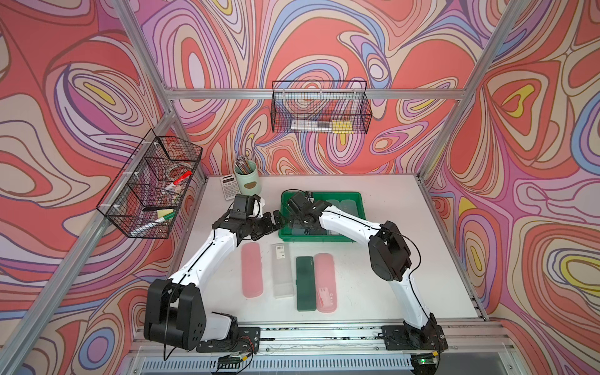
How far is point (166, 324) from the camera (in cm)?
42.7
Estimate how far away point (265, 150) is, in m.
1.150
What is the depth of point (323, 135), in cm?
109.2
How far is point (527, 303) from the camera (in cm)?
68.1
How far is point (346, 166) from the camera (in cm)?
123.3
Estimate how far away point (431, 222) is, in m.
1.056
